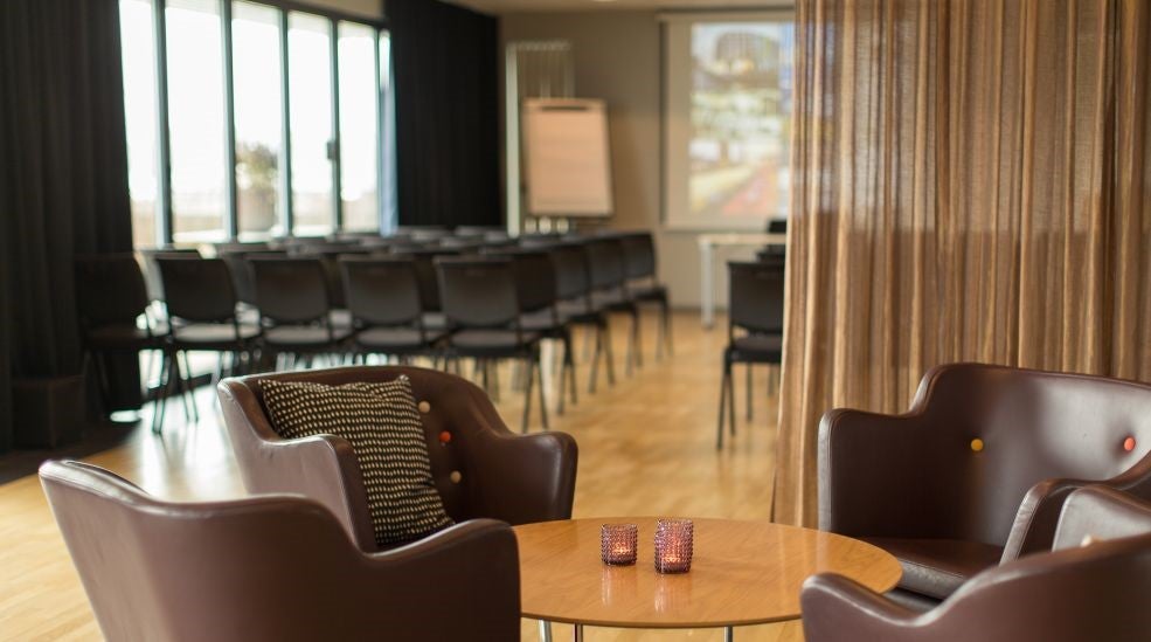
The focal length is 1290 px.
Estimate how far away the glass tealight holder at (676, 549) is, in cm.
262.3
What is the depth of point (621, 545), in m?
2.666
